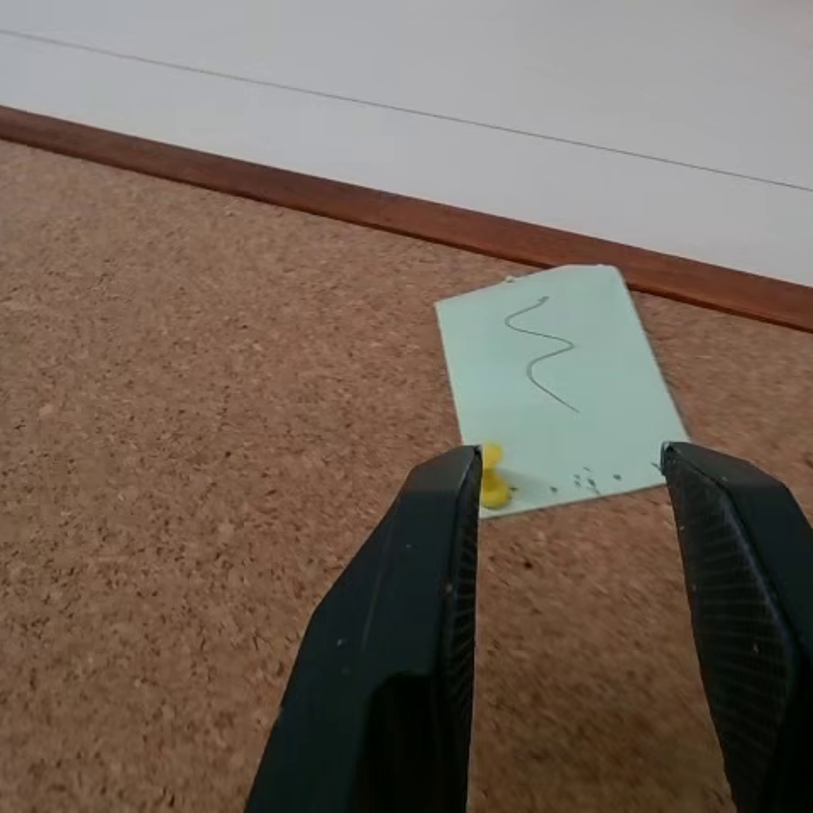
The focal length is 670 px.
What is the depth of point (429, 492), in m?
0.08
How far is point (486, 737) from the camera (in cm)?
11.1
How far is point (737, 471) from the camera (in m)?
0.09
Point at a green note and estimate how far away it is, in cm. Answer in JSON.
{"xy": [558, 388], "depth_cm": 16.4}
